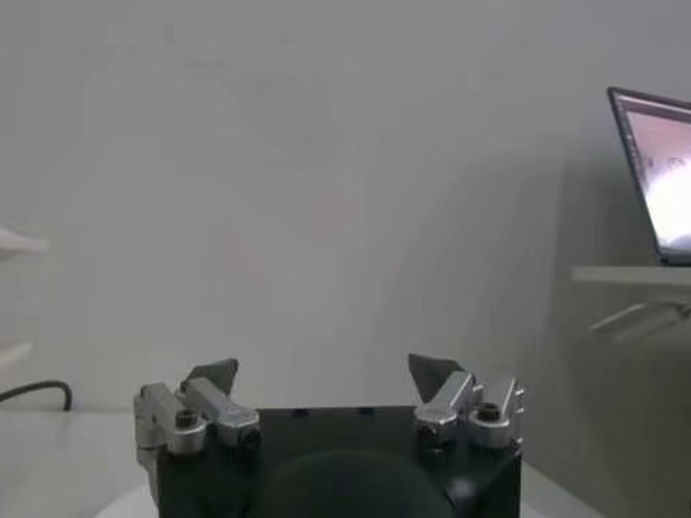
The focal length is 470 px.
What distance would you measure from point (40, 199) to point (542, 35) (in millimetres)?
691

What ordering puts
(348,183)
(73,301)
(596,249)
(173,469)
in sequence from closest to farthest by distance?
1. (173,469)
2. (73,301)
3. (348,183)
4. (596,249)

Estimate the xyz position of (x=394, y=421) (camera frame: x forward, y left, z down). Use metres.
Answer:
(0.161, -0.017, 0.056)

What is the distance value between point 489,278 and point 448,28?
340 millimetres

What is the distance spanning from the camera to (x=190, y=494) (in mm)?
117

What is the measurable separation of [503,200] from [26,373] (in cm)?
63.6

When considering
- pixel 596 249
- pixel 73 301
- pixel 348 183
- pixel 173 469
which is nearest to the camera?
pixel 173 469

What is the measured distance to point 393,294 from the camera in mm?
613

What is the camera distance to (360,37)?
0.602 meters

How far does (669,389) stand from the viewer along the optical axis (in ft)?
2.372

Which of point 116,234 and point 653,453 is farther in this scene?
point 653,453

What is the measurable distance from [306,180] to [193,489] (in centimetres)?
49.0

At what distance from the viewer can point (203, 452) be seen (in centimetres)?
13.6

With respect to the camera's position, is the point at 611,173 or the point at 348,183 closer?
the point at 348,183

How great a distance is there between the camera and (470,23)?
64.4 centimetres

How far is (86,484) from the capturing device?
1.159 ft

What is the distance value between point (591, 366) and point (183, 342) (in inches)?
22.45

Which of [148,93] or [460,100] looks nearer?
[148,93]

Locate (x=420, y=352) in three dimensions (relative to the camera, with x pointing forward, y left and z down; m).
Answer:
(0.621, -0.098, 0.124)

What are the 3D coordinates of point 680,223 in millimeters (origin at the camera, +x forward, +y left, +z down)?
(577, -397, -42)

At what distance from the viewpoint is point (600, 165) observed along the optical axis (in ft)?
2.291

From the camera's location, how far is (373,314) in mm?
605

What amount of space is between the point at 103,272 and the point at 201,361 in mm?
155
